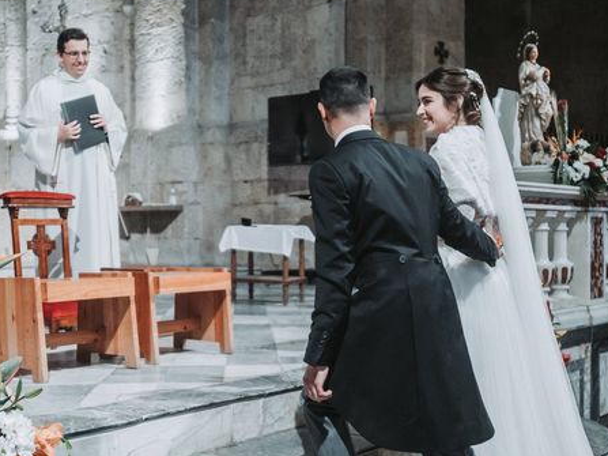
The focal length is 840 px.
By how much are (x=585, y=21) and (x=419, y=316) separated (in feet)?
48.9

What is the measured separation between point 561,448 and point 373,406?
3.33ft

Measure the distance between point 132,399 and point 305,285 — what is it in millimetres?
6691

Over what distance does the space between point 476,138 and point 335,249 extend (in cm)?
101

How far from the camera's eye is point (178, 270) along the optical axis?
4.56 m

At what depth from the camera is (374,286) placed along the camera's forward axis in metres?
2.68

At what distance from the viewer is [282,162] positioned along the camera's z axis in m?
10.6

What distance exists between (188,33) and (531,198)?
6850mm

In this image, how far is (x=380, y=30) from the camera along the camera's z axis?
10.3 metres

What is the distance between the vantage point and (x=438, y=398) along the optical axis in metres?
2.65

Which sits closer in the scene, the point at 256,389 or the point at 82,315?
the point at 256,389

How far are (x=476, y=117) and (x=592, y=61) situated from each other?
1362 centimetres

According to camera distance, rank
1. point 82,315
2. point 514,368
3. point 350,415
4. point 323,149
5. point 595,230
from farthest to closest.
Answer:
point 323,149 → point 595,230 → point 82,315 → point 514,368 → point 350,415

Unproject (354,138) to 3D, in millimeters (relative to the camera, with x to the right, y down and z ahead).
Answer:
(163, -292, 2767)

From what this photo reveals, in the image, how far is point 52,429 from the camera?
2.31 meters

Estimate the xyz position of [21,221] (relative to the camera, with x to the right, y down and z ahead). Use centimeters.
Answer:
(-163, -4, 478)

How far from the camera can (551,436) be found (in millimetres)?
3279

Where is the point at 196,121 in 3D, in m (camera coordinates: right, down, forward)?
(-1.45, -1.43, 11.39)

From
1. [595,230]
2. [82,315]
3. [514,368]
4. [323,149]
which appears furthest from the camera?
[323,149]

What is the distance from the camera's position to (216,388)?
11.9 ft

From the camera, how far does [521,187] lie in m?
5.50

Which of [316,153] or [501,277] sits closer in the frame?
[501,277]

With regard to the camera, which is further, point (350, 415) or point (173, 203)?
point (173, 203)
